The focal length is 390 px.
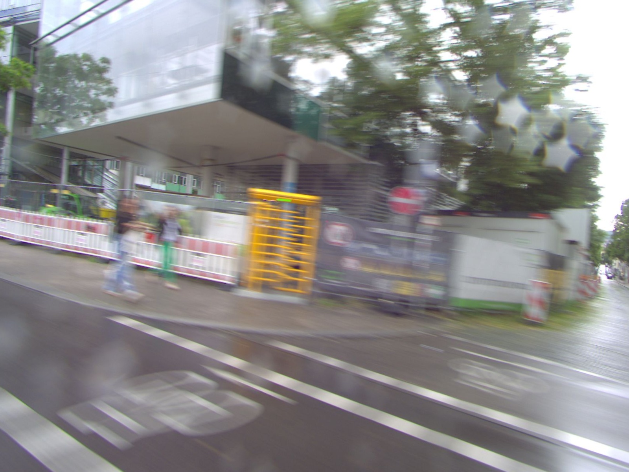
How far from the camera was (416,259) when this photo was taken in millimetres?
9235

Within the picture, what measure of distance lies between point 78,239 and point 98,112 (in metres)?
6.03

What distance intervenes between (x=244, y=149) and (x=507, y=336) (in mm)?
12319

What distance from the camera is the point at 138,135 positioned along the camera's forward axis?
15828 millimetres

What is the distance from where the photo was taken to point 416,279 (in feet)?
30.4

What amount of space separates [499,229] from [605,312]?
8316 mm

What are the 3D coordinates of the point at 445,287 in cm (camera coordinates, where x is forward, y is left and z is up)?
(928, -322, -120)

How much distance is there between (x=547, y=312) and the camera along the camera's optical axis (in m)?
10.8

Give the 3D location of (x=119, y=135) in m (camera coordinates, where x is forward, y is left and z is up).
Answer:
(16.20, 7.81, 3.86)

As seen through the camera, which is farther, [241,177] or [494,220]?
[241,177]

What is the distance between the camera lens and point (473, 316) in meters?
9.44

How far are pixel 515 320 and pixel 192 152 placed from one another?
14.7m

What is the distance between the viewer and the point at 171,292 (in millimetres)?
8338

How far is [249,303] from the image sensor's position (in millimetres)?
7782

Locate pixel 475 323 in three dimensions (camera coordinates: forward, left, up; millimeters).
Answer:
(9148, -3921, -2038)

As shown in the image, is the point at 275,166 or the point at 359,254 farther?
the point at 275,166

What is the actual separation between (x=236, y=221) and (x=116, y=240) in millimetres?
2895

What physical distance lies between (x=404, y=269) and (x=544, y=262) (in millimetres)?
4552

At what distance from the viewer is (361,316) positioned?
818 centimetres

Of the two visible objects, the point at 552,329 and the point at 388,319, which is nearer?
the point at 388,319

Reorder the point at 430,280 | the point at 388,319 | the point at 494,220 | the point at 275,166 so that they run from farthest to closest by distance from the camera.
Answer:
1. the point at 275,166
2. the point at 494,220
3. the point at 430,280
4. the point at 388,319

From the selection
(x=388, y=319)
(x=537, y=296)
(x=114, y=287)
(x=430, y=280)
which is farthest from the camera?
(x=537, y=296)

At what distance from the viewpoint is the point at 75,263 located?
35.6ft
